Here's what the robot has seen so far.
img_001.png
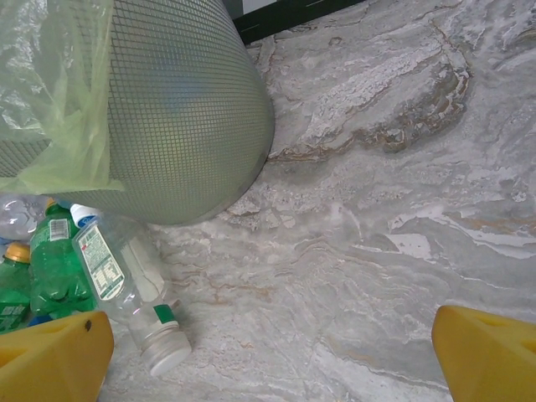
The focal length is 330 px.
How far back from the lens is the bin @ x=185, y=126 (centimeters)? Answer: It's 22.4 cm away.
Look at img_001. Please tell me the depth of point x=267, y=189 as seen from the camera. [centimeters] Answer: About 33.4 cm.
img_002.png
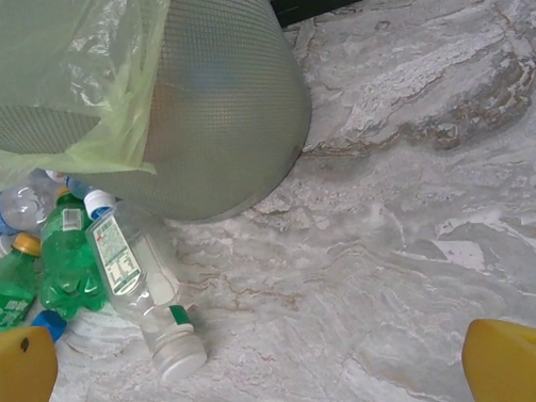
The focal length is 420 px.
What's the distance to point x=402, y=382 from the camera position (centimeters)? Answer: I'd estimate 29.3 cm.
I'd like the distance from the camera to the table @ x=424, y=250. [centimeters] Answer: Looks like 31.7 cm.
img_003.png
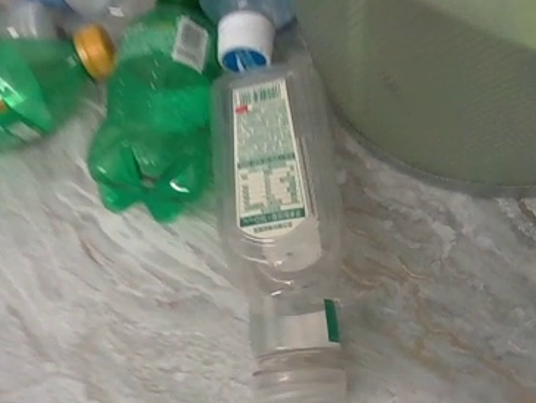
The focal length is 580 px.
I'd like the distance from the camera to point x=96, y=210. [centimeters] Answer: I'd estimate 34.0 cm.
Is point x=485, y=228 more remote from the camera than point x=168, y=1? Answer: no
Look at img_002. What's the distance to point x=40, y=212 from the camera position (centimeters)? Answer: I'd estimate 46.7 cm.
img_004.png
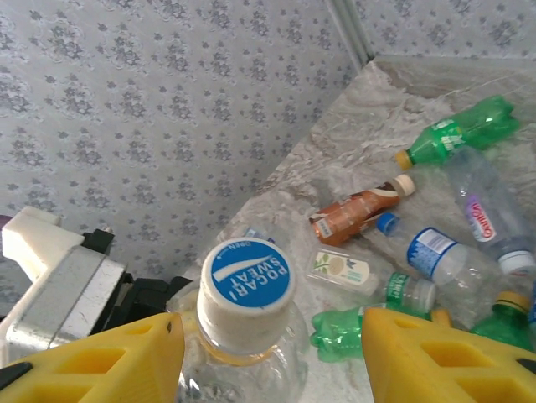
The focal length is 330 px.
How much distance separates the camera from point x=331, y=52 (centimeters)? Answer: Close to 76.6 cm.
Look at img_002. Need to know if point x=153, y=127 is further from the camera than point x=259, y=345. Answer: no
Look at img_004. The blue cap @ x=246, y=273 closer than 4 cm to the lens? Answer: no
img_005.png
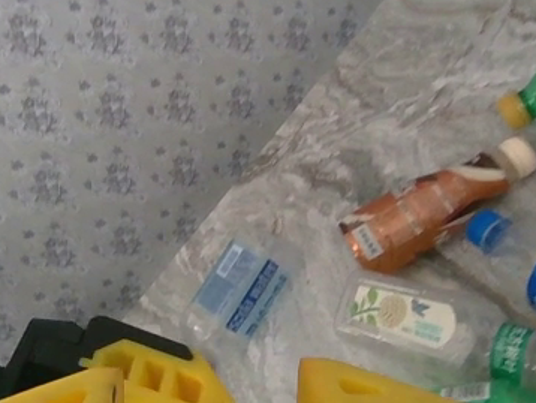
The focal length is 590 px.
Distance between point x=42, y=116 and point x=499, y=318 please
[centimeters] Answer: Somewhere around 48.2 cm.
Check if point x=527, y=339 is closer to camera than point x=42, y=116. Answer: yes
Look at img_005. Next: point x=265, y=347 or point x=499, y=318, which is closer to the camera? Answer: It looks like point x=499, y=318 is nearer.
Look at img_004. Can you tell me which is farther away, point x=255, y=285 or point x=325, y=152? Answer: I'd go with point x=325, y=152.
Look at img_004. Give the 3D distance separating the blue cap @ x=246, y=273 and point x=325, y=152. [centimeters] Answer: About 59.5 cm apart.
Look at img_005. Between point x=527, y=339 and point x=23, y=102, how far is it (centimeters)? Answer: Roughly 51.3 cm.
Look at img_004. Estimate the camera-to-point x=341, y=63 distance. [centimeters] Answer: It's roughly 79.2 cm from the lens.
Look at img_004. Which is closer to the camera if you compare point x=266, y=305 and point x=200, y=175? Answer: That's point x=266, y=305.
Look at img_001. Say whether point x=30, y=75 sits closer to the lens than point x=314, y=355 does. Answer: yes
